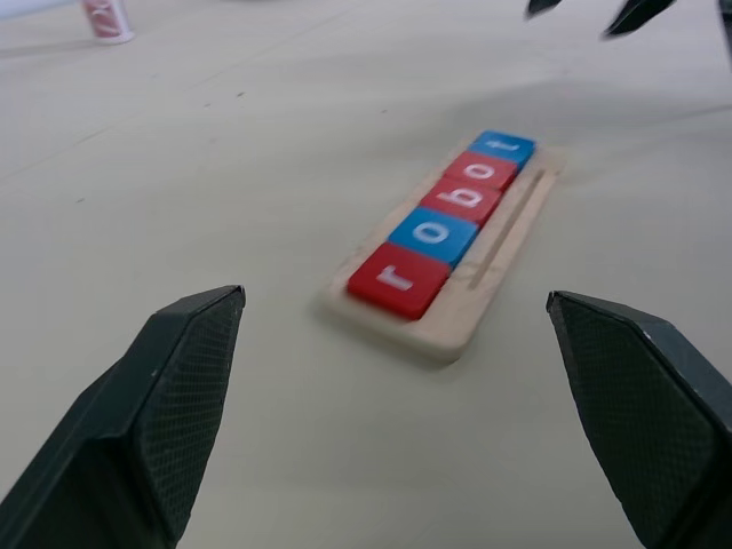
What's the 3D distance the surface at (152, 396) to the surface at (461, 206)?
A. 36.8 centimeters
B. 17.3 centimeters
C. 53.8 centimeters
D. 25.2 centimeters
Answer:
B.
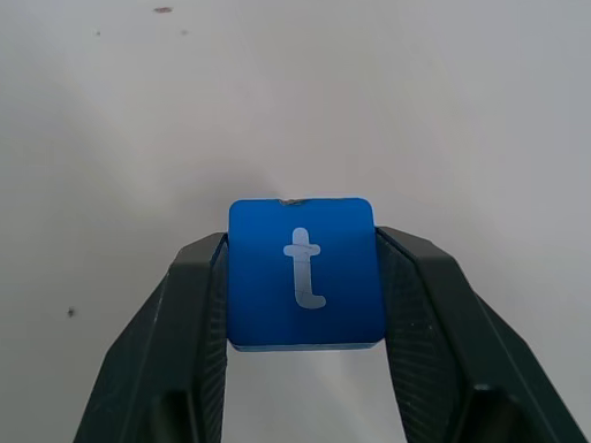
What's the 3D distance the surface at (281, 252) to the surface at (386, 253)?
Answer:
2.1 centimeters
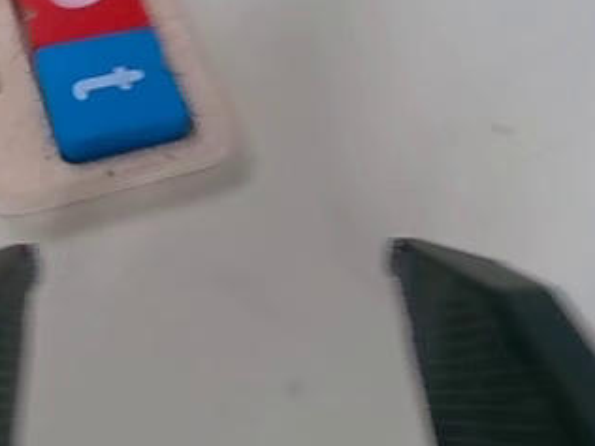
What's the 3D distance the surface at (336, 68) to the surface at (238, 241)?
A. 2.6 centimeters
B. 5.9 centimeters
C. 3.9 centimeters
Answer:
B.
